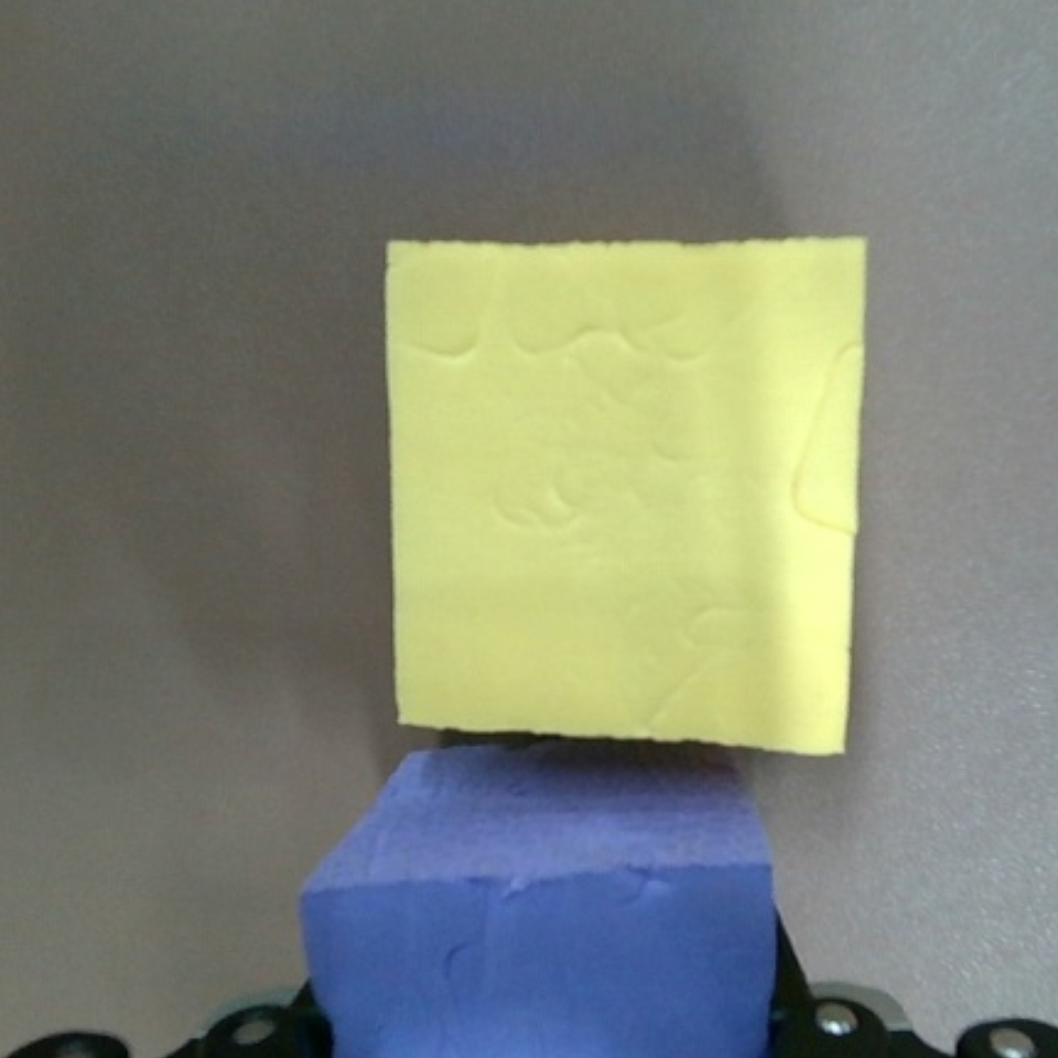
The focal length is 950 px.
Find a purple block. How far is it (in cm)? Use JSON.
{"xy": [538, 931], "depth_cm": 11.1}
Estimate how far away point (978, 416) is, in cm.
16.8
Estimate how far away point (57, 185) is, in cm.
18.7
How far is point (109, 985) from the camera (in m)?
0.204
